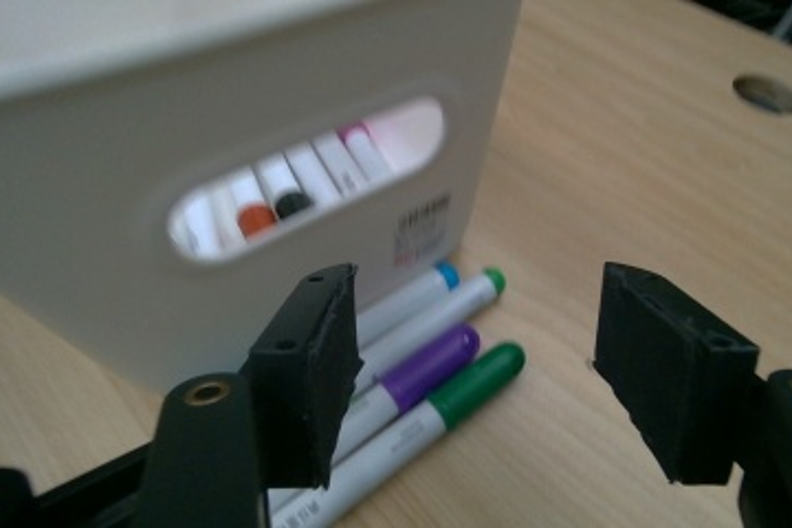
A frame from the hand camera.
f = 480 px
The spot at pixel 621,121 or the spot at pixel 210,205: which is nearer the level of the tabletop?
the spot at pixel 621,121

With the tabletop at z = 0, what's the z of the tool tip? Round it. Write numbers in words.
ten centimetres

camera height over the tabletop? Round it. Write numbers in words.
twenty centimetres

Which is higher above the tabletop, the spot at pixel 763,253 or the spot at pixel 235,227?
the spot at pixel 235,227

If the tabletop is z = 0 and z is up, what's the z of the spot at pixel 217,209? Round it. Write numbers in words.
two centimetres

